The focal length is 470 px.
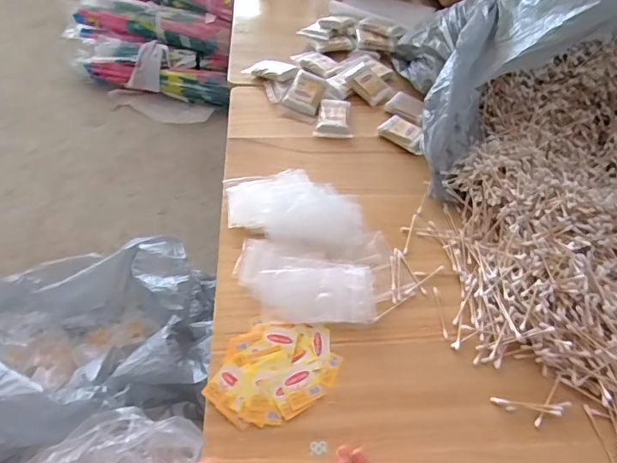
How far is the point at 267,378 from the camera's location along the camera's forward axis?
1.631 feet

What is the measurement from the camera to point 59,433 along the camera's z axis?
2.500 feet

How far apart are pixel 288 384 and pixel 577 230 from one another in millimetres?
386

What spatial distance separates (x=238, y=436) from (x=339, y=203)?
30.7 centimetres

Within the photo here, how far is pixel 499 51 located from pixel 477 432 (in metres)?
0.542

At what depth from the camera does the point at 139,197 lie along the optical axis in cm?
131.0

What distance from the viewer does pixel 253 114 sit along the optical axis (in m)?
0.772

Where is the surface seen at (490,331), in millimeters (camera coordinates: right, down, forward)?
(204, 112, 533)

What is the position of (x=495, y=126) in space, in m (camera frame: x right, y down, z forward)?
(0.291, -0.163, 0.735)

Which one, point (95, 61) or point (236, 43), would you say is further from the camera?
point (95, 61)

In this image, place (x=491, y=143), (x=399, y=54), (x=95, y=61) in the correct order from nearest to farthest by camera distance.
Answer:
1. (x=491, y=143)
2. (x=399, y=54)
3. (x=95, y=61)

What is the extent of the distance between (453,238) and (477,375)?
180 mm

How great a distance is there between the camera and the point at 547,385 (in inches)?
19.84

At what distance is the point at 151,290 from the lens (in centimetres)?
89.6

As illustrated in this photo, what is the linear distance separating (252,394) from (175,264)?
515 mm

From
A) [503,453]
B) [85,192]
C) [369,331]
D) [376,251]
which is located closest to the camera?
[503,453]

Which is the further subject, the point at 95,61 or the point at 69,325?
the point at 95,61

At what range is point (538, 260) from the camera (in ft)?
1.811

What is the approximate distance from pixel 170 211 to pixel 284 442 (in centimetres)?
89.8

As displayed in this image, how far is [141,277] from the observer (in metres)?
0.924

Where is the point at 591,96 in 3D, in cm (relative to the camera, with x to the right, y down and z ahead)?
(43.1, -20.6, 71.7)

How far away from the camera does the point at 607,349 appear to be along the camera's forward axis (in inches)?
19.44
